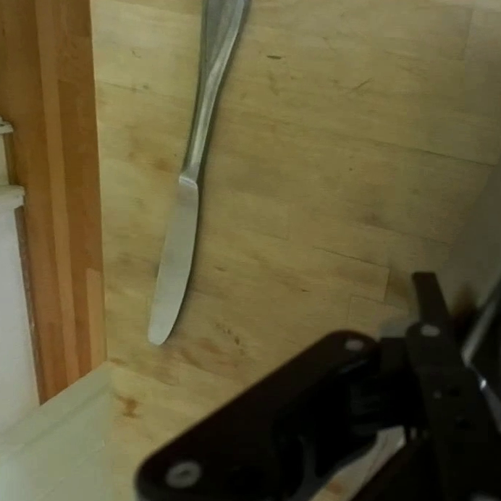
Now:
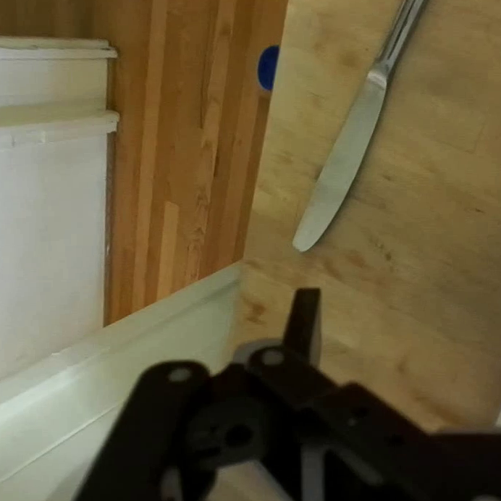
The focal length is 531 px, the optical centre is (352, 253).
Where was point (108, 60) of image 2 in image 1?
[4, 135]
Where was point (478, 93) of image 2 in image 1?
[279, 187]
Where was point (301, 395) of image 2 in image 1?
on the gripper
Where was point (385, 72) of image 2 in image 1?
[193, 174]
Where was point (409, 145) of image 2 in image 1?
[231, 237]
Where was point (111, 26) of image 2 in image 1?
[2, 101]
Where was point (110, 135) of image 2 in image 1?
[17, 210]
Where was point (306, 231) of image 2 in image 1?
[157, 326]
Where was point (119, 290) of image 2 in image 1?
[51, 366]
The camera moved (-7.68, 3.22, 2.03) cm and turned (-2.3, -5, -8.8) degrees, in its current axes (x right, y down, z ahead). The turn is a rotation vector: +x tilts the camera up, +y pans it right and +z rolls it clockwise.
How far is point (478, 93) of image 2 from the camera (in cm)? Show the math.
Match in image 1: (279, 187)
Lens distortion: small
With the camera's turn undone = (279, 187) rotated by (2.3, 5, 8.8) degrees = (338, 159)
Disparity in x = 338 - 478 = -140 px
Pixels from centre = 338 - 352 = -14 px
Depth = (focal length * move right - pixels from centre * move ahead) / disparity = (531 * (-7.68) - (-14) * 2.03) / (-140) = (-4078.08 - (-28.42)) / (-140) = -4049.66 / (-140) = 28.9 cm
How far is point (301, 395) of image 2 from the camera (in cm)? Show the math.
Match in image 1: it moves with the camera, so can't triangulate
Estimated depth: about 9.9 cm
